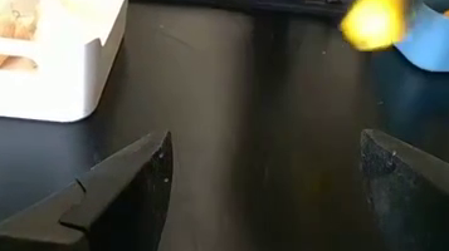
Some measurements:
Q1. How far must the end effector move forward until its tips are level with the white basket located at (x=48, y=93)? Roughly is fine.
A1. About 8 inches.

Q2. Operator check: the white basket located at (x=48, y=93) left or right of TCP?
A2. Left.

